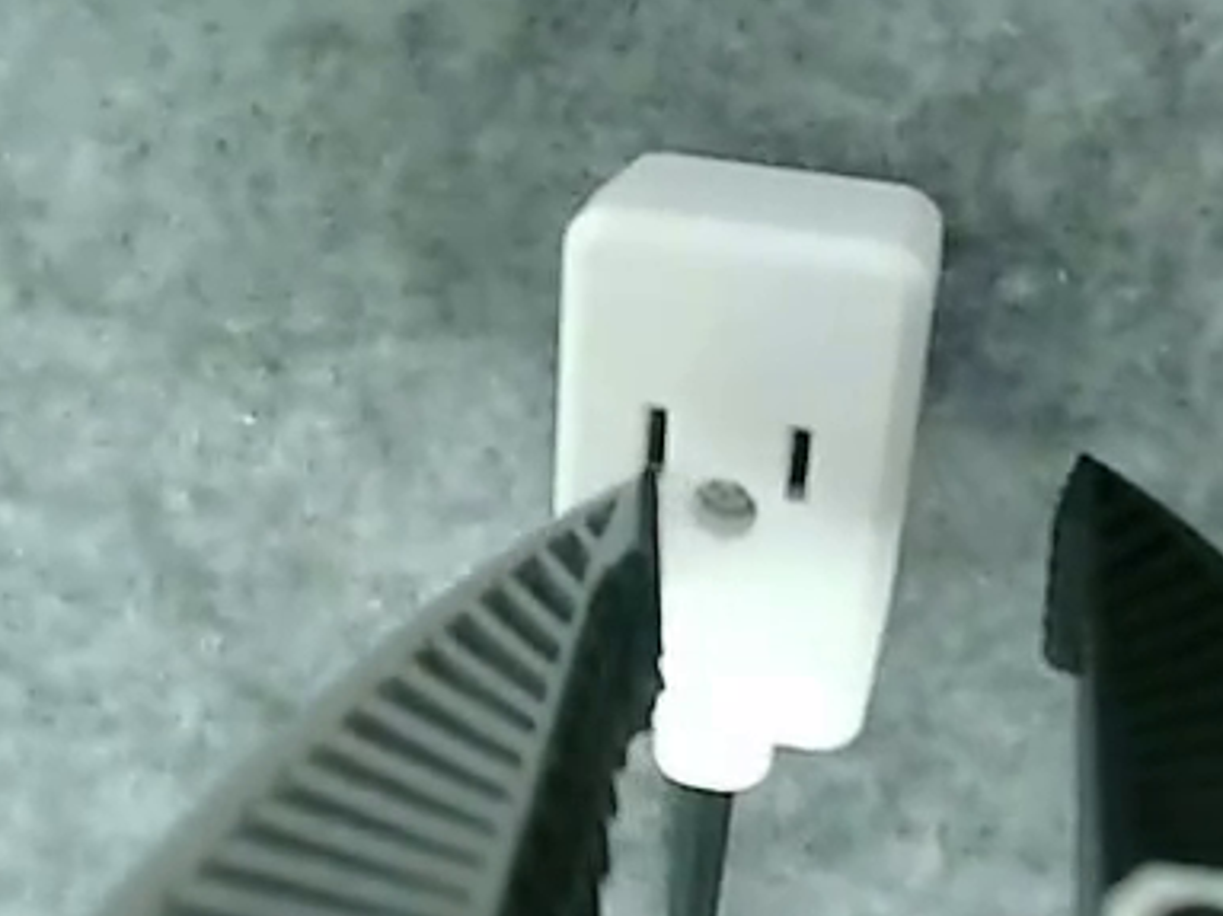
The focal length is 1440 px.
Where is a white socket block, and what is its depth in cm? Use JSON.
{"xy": [745, 314], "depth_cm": 11.3}
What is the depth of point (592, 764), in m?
0.099
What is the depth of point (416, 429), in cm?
14.5
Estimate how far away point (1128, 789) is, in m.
0.086
